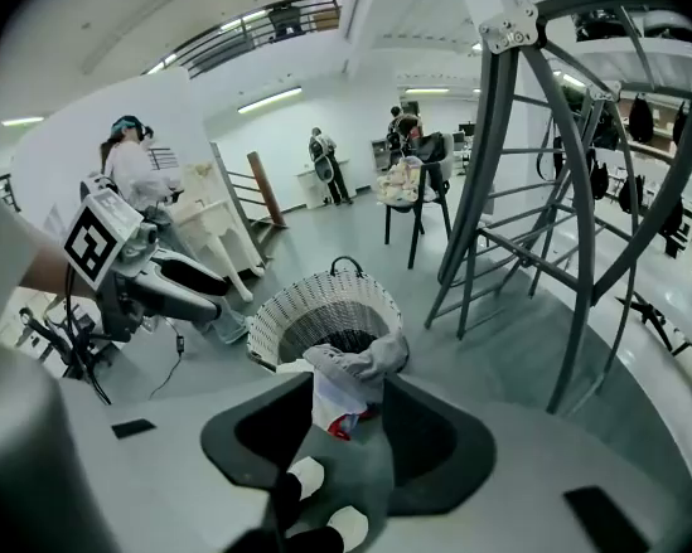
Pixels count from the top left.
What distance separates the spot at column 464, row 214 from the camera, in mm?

About 353 mm.

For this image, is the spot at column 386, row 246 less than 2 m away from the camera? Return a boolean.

True

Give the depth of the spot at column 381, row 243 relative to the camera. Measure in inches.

About 66.2 in.

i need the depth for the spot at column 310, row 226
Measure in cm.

About 273.7 cm.

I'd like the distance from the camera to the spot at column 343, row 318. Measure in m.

About 0.775 m.

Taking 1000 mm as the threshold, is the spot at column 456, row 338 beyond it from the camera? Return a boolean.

False

